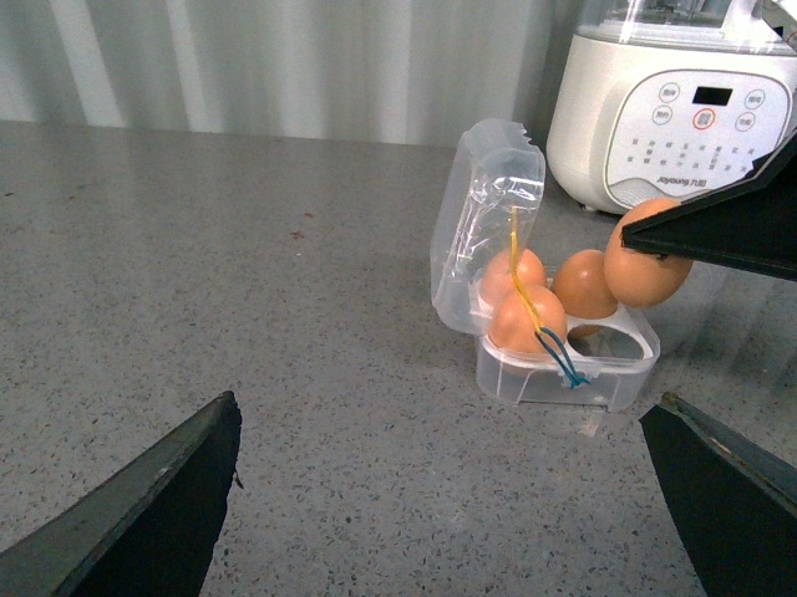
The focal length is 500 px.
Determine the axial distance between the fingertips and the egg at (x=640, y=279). about 139 millimeters
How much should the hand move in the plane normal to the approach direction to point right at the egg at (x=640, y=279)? right 111 millimeters and down 41 millimeters
